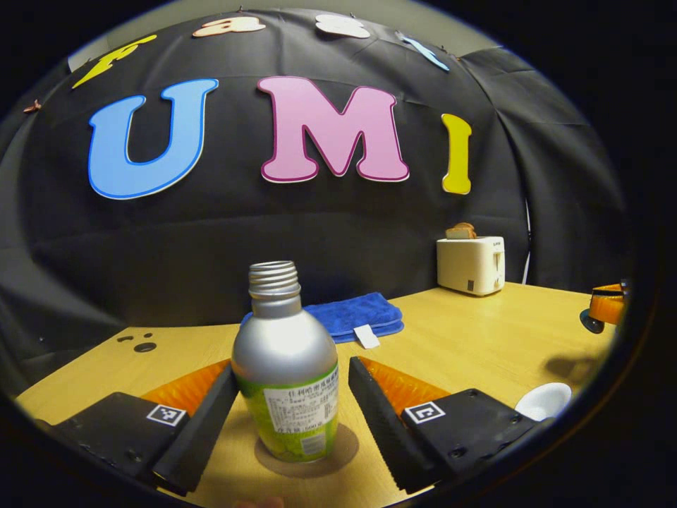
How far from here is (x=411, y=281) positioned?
62.1cm

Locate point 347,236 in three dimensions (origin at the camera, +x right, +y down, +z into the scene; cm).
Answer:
(2.1, -4.6, 51.2)

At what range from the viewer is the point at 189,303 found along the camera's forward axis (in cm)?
40.3

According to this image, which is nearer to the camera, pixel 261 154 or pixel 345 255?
pixel 261 154

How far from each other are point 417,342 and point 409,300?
234 millimetres

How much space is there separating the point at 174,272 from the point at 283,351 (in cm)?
42.3

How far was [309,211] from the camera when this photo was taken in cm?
46.4

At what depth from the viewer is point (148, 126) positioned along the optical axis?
0.918 feet

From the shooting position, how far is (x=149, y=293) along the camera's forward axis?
360mm

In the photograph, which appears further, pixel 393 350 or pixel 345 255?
pixel 345 255

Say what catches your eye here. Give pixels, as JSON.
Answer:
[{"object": "upright silver-and-green metal water bottle", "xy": [285, 373]}]

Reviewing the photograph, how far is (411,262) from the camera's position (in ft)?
1.994

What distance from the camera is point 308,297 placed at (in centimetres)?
51.0

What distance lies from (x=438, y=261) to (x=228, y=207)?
56.8 centimetres

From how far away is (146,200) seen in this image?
0.320m

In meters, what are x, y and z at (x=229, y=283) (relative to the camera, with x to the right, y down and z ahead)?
(-0.226, 0.071, 0.427)

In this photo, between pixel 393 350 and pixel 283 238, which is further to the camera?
pixel 283 238

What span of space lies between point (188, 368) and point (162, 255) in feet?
0.882
